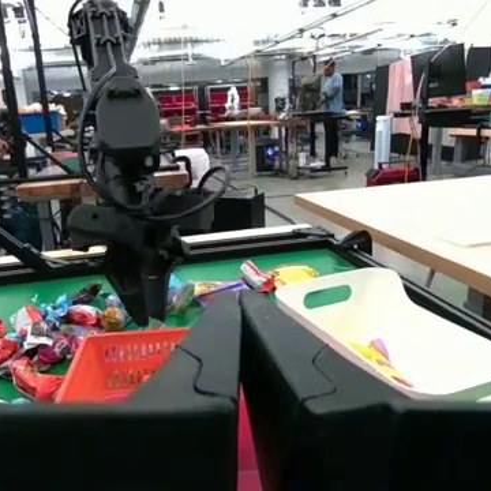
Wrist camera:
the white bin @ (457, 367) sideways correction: right: 0.216 m
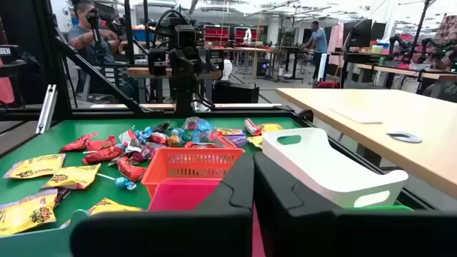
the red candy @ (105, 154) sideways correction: left: 0.257 m
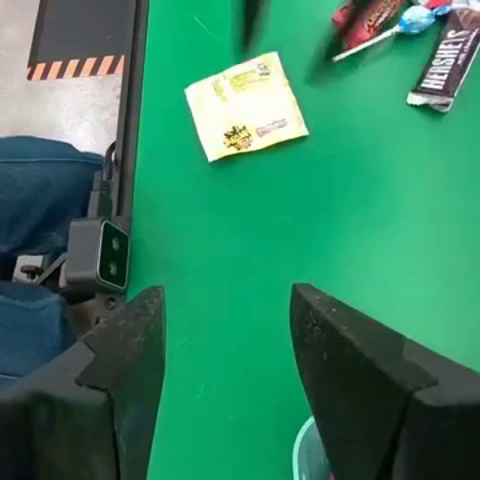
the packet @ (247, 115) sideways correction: right: 0.037 m
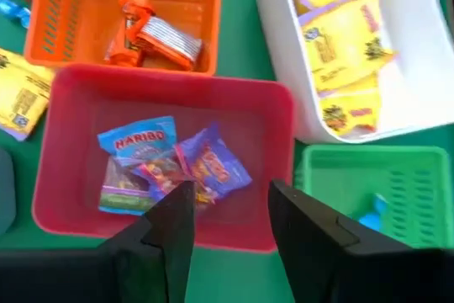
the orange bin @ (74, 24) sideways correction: left: 0.137 m
